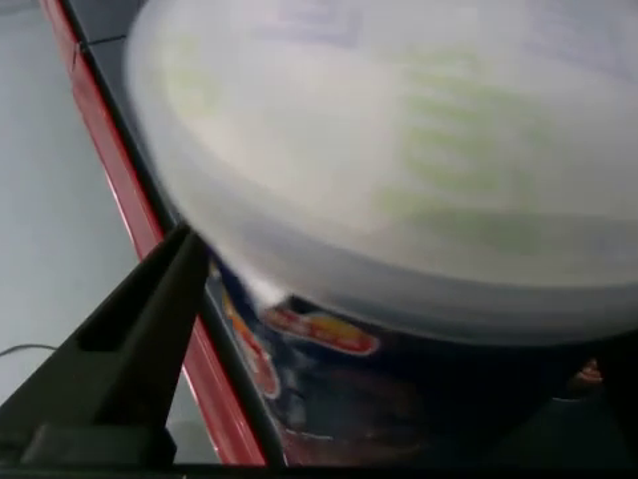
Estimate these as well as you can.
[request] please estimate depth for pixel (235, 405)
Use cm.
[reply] 22.8 cm
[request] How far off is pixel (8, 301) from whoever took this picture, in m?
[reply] 1.227 m
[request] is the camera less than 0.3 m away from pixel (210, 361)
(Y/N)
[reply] Y
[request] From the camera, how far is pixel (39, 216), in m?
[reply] 1.351 m
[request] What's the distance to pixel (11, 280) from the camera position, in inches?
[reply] 49.7 in
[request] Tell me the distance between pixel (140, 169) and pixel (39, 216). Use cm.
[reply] 122.6 cm
